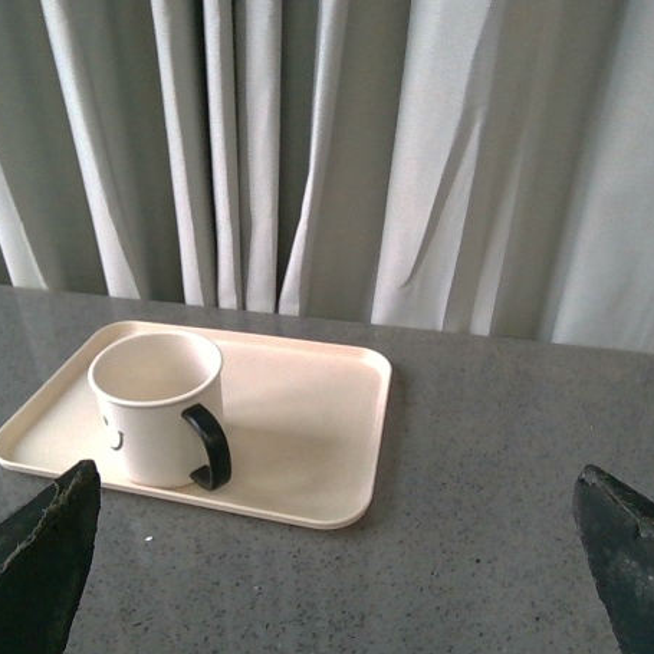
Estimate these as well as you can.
1. Which way, and how far, should the hand shift sideways to be centered on the mug near 154,381? (Unit: inches)
left: 4.7 inches
2. what's the forward distance to the mug near 154,381 from the fingertips along the approach axis
(Unit: inches)
approx. 12.4 inches
